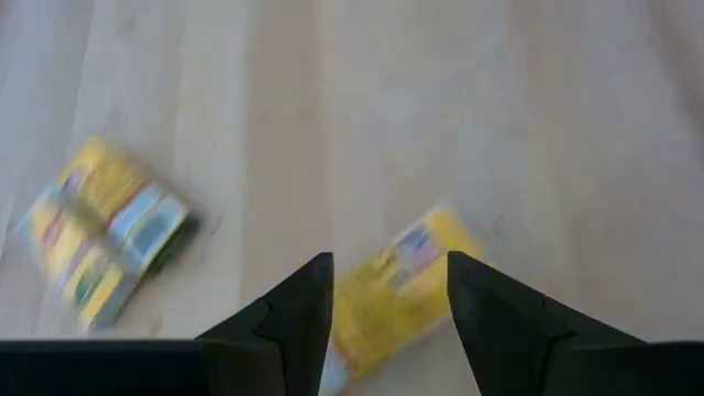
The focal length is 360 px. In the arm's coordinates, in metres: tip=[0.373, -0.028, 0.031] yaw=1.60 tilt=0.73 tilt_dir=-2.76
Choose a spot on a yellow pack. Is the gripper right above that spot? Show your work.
Yellow pack: pixel (392, 304)
Where the gripper would land: (404, 274)
Offset right in the image ≈ -0.005 m
Offset up in the image ≈ -0.011 m
Image right, in the arm's axes = (cos(yaw), sin(yaw)) = (cos(1.60), sin(1.60)) = (-0.029, 1.000)
Image up, in the arm's axes = (-sin(yaw), cos(yaw)) = (-1.000, -0.029)
Move = offset right × image right + offset up × image up = -0.005 × (-0.029, 1.000) + (-0.011) × (-1.000, -0.029) = (0.011, -0.005) m
Goal = tip + move = (0.373, -0.028) + (0.011, -0.005) = (0.384, -0.033) m
Length of the move = √(0.011² + (-0.005)²) = 0.012 m
Lined up (within 0.02 m)? 0.012 < 0.02, so yes
